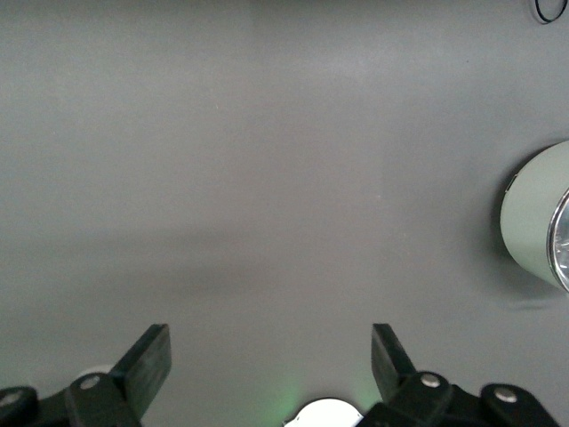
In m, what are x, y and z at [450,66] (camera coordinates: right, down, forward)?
(0.258, -0.235, 0.539)

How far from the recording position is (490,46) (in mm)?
532

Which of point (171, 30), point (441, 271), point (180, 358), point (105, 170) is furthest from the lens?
point (180, 358)

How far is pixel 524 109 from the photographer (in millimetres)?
556

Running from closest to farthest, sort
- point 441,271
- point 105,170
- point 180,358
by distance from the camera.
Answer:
point 105,170
point 441,271
point 180,358

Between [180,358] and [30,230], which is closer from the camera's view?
[30,230]

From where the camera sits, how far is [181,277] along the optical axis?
633 millimetres

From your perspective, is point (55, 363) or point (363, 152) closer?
point (363, 152)

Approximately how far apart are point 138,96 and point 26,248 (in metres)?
0.351

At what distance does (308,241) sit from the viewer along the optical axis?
2.017ft

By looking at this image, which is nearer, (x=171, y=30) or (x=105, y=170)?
(x=171, y=30)

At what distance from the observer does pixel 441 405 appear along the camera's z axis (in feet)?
0.305

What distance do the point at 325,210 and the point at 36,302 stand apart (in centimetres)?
57.1

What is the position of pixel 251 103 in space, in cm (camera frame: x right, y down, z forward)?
(-5.8, -17.9, 55.4)

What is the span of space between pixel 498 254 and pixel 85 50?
77.9cm

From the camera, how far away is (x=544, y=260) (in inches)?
19.31

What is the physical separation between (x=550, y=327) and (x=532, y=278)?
118 millimetres

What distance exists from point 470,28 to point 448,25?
0.116 ft

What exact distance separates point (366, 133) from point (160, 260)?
0.425m

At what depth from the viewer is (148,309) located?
65.0 centimetres

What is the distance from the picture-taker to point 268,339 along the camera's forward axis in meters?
0.667

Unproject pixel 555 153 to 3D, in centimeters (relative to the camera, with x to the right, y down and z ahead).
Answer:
(41.1, -9.4, 52.1)

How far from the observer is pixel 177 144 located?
22.47 inches
